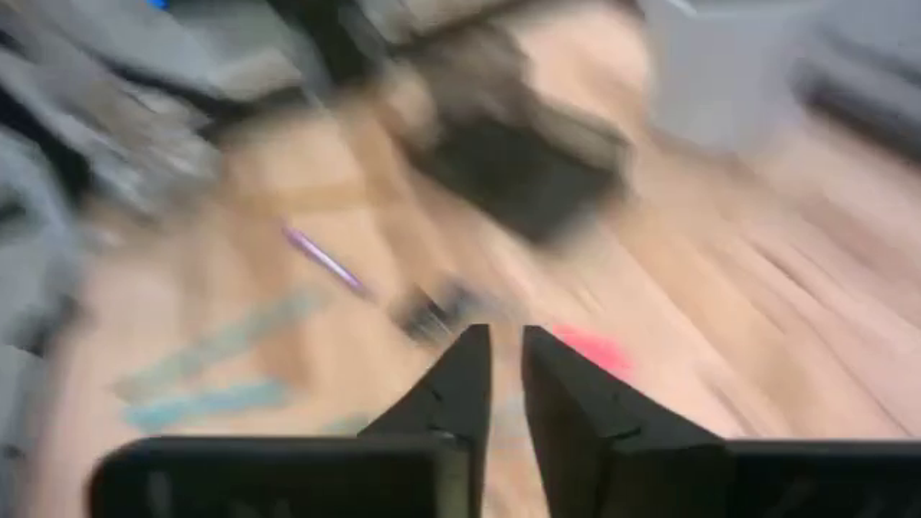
Question: Would the hand remain short of the white pot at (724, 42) following a 40 centimeters forward move along its axis? Return a boolean.
Answer: false

Question: whats the distance gripper tips -> the pink eraser
A rough figure will do.
Answer: About 23 centimeters straight-line.

Question: remaining gripper advance to the purple pen? A rough figure will do.
Answer: About 33 centimeters along the axis.

Question: To aim straight at the white pot, how far up or down in the end effector's frame should the gripper travel? A rough figure will do.
Answer: Roughly 9 centimeters up.

Question: how far left or right do the fingers have to go to be in line with the white pot
A rough figure will do.
Answer: From here, 18 centimeters right.

